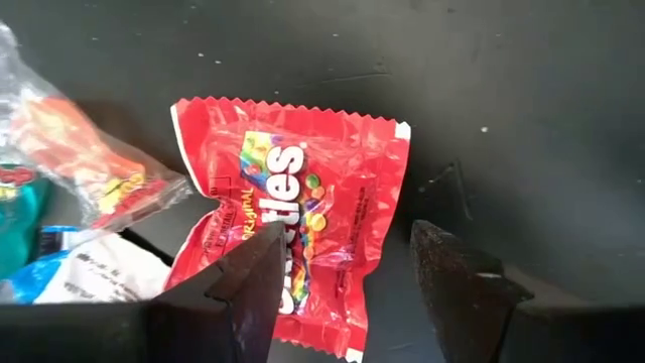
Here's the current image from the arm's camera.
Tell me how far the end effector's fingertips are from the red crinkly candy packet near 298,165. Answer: Approx. 0.031 m
